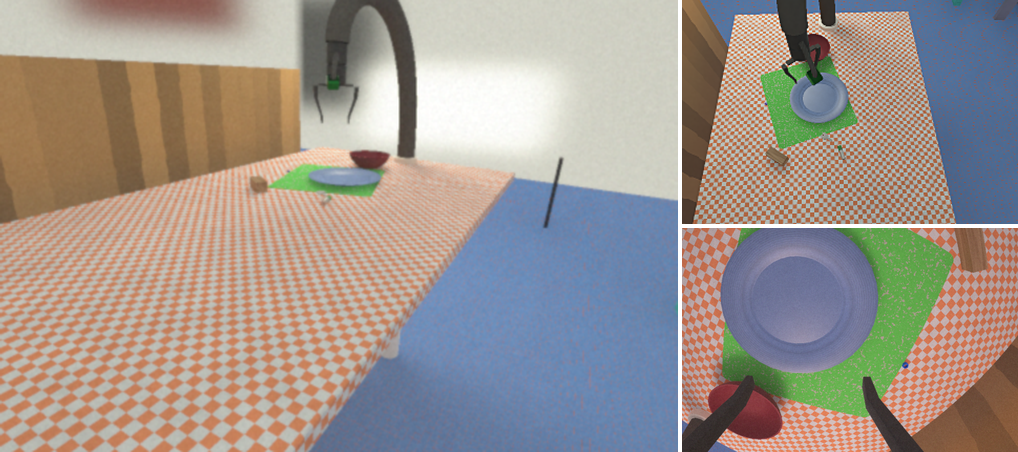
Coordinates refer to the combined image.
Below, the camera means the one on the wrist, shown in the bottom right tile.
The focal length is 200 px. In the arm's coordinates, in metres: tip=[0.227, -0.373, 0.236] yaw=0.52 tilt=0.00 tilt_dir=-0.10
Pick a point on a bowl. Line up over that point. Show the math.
Bowl: at (753, 415)
Where the gripper would land: (819, 306)
Gap right in the picture ≈ -0.146 m
Gap up in the picture ≈ -0.221 m
Picture right, in the arm's axes = (cos(yaw), sin(yaw)) = (cos(0.52), sin(0.52)) = (0.868, 0.497)
Picture up, in the arm's axes = (-sin(yaw), cos(yaw)) = (-0.497, 0.868)
Move = gap right · picture right + gap up · picture up = -0.146 · (0.868, 0.497) + (-0.221) · (-0.497, 0.868) = (-0.017, -0.264) m
Target = tip + move = (0.227, -0.373) + (-0.017, -0.264) = (0.210, -0.637) m
Length of the move = √((-0.017)² + (-0.264)²) = 0.265 m
Lined up before the move (within 0.02 m)? 0.265 ≥ 0.02, so no
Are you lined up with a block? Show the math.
Block: at (971, 248)
Where the gripper would land: (819, 306)
Gap right in the picture ≈ 0.208 m
Gap up in the picture ≈ 0.098 m
Picture right, in the arm's axes = (cos(yaw), sin(yaw)) = (cos(0.52), sin(0.52)) = (0.868, 0.497)
Picture up, in the arm's axes = (-sin(yaw), cos(yaw)) = (-0.497, 0.868)
Move = gap right · picture right + gap up · picture up = 0.208 · (0.868, 0.497) + 0.098 · (-0.497, 0.868) = (0.132, 0.188) m
Target = tip + move = (0.227, -0.373) + (0.132, 0.188) = (0.359, -0.185) m
Length of the move = √(0.132² + 0.188²) = 0.230 m
Lined up (within 0.02 m)? 0.230 ≥ 0.02, so no
